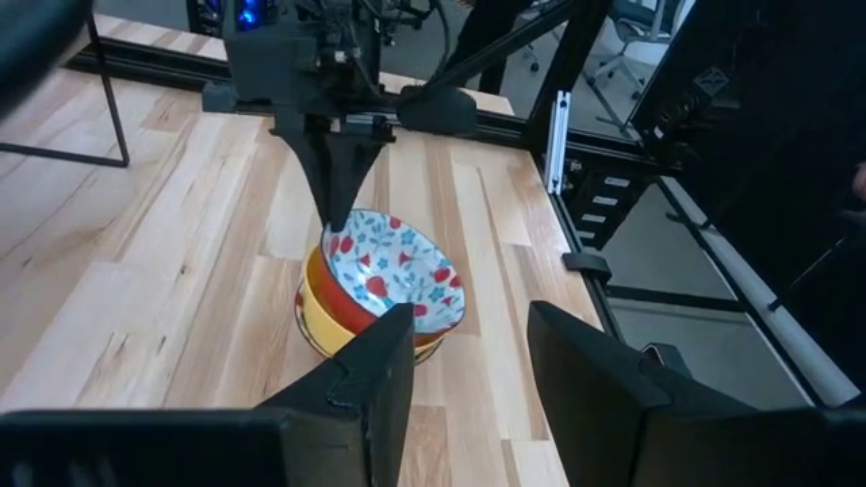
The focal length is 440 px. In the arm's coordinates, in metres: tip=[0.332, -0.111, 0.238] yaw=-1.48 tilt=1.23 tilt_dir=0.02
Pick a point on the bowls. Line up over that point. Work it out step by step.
Bowls: at (386, 276)
Where the gripper would land: below the picture
Gap right in the picture ≈ -0.018 m
Gap up in the picture ≈ 0.197 m
Picture right, in the arm's axes = (cos(yaw), sin(yaw)) = (cos(-1.48), sin(-1.48)) = (0.091, -0.996)
Picture up, in the arm's axes = (-sin(yaw), cos(yaw)) = (0.996, 0.091)
Move = gap right × picture right + gap up × picture up = -0.018 × (0.091, -0.996) + 0.197 × (0.996, 0.091) = (0.195, 0.036) m
Goal = tip + move = (0.332, -0.111) + (0.195, 0.036) = (0.527, -0.075) m
Length of the move = √(0.195² + 0.036²) = 0.198 m
Already lined up (within 0.02 m)? 0.198 ≥ 0.02, so no
